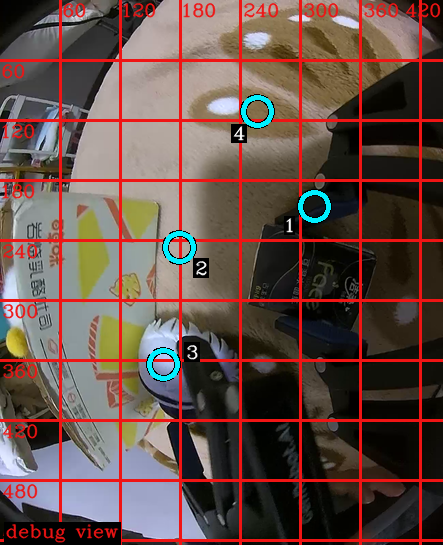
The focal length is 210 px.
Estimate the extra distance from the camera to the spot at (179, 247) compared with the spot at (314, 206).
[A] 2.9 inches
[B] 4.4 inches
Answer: [A] 2.9 inches
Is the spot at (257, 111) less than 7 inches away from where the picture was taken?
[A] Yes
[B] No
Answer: [A] Yes
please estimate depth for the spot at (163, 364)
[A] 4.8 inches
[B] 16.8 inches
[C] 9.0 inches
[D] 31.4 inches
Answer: [A] 4.8 inches
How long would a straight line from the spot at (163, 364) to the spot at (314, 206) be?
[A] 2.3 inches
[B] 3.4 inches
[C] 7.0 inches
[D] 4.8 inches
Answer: [D] 4.8 inches
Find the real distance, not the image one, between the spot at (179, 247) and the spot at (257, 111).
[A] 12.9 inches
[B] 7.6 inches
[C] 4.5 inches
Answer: [C] 4.5 inches
